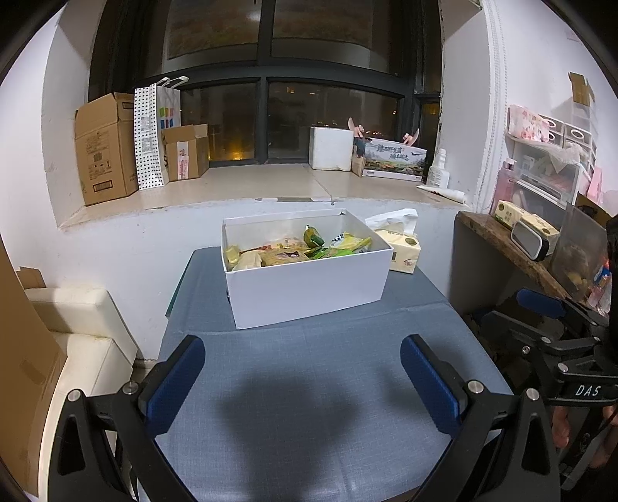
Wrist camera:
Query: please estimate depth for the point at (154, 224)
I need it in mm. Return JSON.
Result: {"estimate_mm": 548}
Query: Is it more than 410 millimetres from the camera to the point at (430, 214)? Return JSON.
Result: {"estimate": true}
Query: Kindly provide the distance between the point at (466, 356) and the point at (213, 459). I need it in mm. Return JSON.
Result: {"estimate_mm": 433}
